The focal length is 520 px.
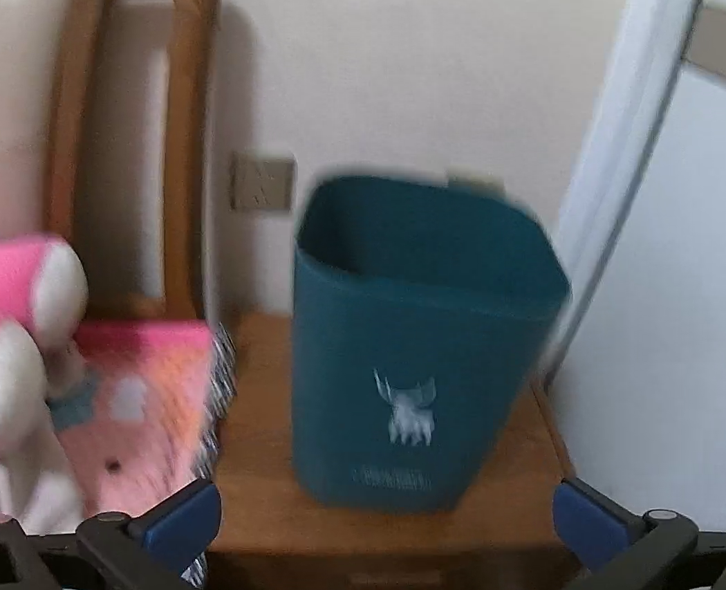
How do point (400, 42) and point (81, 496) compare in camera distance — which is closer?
point (81, 496)

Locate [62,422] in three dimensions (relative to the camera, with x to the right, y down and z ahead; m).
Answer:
(-0.348, 0.135, 0.507)

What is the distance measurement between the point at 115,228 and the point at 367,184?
0.322m

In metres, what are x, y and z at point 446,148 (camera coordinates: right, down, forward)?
(0.104, -0.191, 0.642)

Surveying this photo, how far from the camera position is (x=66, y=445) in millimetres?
486

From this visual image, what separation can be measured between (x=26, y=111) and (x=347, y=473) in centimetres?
49.8

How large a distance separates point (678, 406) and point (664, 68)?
0.423 meters

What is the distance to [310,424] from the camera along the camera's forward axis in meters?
0.431

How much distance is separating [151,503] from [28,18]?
517 mm

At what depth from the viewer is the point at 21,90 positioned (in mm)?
419

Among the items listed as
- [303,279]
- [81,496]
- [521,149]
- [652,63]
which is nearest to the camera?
[303,279]

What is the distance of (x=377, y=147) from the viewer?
633 millimetres

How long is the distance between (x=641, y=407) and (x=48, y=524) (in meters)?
0.688

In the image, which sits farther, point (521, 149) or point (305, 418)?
point (521, 149)

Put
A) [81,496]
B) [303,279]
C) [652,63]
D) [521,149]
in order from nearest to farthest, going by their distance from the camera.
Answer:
[303,279], [81,496], [652,63], [521,149]

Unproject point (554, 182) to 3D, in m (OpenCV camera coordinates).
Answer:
(0.267, -0.164, 0.686)

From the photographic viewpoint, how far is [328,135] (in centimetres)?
61.6

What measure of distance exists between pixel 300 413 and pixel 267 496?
138 millimetres

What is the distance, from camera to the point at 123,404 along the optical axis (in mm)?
551

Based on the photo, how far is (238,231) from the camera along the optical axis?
686 millimetres

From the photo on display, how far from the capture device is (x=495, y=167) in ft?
2.179

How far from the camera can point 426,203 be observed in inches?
19.58

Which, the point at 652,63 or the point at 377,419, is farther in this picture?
the point at 652,63
